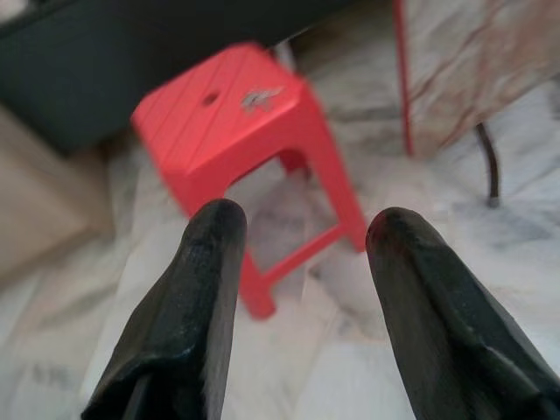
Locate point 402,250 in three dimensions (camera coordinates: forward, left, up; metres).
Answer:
(0.081, -0.027, -0.009)

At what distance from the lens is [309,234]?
2.992 ft

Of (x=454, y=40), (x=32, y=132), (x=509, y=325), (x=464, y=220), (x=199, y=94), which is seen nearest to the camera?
(x=509, y=325)

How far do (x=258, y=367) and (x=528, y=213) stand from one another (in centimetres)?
69.4

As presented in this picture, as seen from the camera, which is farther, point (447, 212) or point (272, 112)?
point (447, 212)

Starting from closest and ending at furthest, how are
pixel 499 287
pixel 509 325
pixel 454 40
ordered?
pixel 509 325 → pixel 454 40 → pixel 499 287

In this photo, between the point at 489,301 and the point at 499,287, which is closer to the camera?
the point at 489,301

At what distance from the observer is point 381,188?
3.075 feet

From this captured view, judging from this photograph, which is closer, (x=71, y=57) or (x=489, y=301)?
(x=489, y=301)

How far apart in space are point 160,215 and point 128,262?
172 mm

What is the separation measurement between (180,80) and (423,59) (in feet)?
1.396

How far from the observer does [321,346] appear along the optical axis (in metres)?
0.758

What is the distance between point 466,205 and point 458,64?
0.413 meters

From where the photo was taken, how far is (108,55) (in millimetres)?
915

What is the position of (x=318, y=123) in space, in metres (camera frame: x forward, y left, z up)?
(0.552, -0.053, 0.136)

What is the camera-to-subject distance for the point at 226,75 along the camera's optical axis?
0.628m

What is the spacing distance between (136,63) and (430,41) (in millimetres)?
775

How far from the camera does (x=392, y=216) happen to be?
0.316ft

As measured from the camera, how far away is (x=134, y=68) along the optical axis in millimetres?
960

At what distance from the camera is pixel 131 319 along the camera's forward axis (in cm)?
6.3

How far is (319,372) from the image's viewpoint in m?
0.729

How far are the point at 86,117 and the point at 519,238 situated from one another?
3.729 feet

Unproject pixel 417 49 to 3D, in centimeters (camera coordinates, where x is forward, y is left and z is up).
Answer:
(48.3, -18.3, 22.1)
